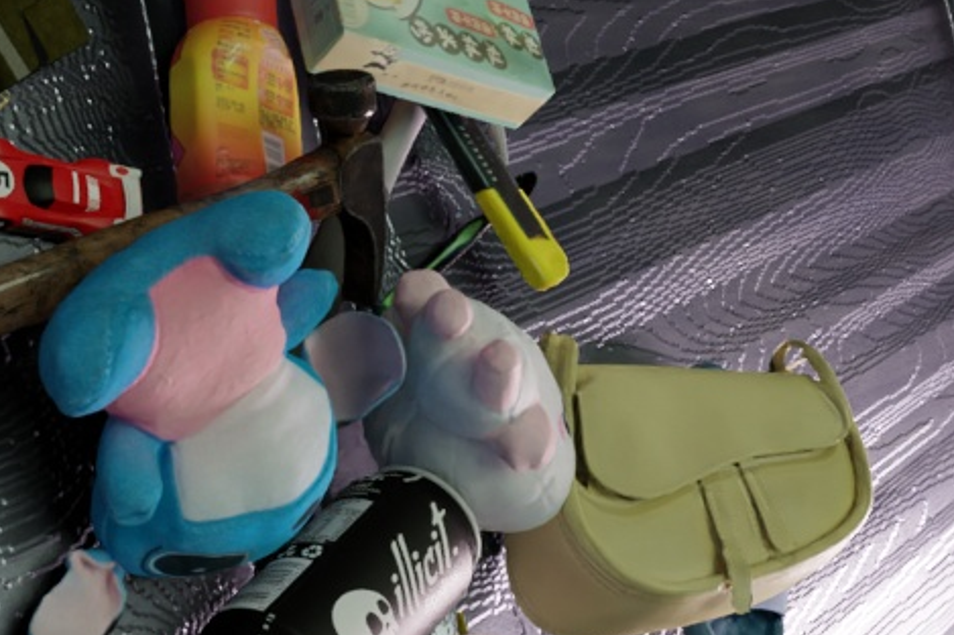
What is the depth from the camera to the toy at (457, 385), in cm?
93.9
